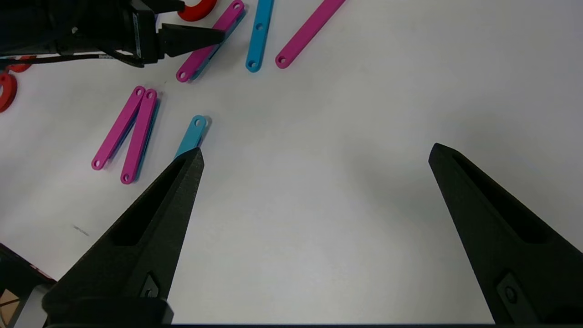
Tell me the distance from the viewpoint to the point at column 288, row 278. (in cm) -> Depth: 30.4cm.
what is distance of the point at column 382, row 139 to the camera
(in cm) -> It's about 30.6cm away.
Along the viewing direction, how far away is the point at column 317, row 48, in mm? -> Roughly 348mm from the viewpoint.
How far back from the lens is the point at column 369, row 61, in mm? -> Somewhere near 327mm.
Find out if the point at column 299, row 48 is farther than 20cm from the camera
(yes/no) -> yes
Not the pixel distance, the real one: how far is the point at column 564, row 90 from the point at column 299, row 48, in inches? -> Straight line: 10.3in.
